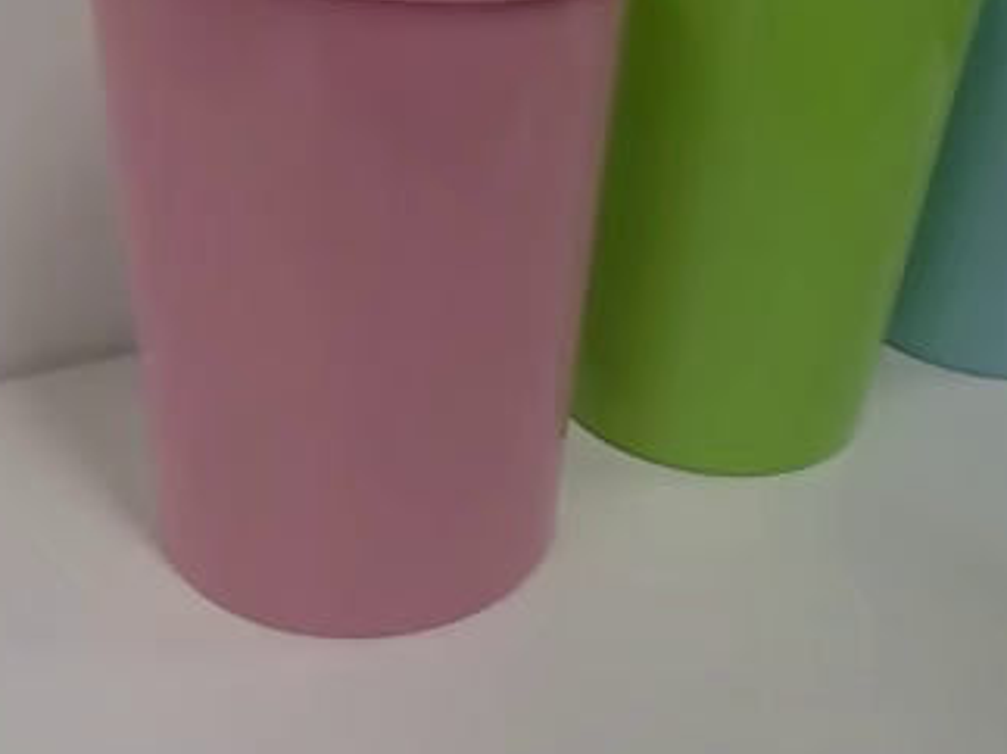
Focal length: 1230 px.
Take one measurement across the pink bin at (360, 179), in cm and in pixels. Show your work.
Actual size: about 13.4 cm
Edge pixels: (126, 215), (582, 283)
Size in the image = sqrt((582 - 126)^2 + (283 - 215)^2) = 461 px
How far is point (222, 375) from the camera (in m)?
0.348
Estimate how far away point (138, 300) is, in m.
0.351
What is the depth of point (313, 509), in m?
0.373
